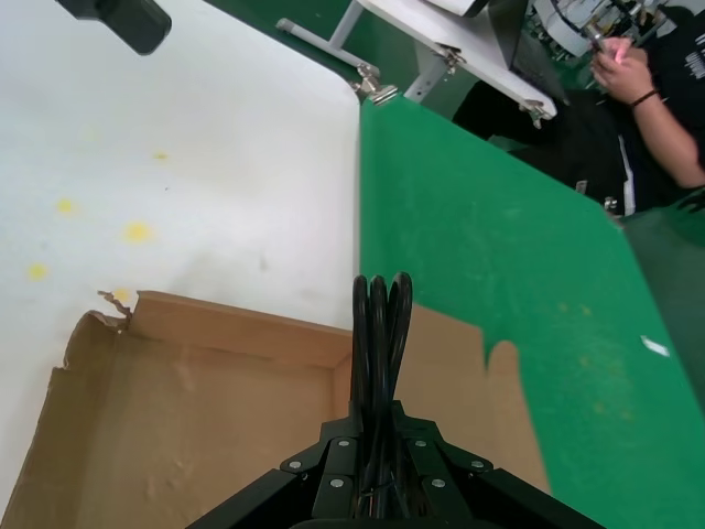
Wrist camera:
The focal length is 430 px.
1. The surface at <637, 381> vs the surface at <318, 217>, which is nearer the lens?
the surface at <318, 217>
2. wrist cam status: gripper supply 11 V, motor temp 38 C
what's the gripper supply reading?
The gripper supply is at 11 V.
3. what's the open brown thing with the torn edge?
It's a cardboard box.
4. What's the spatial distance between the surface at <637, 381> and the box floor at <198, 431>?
58.9 centimeters
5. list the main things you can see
A white tabletop, a green surface, an open cardboard box, a black gripper with looped cables, and a person in dark clothes.
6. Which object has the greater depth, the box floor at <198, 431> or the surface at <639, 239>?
the surface at <639, 239>
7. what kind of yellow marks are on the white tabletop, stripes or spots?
Spots
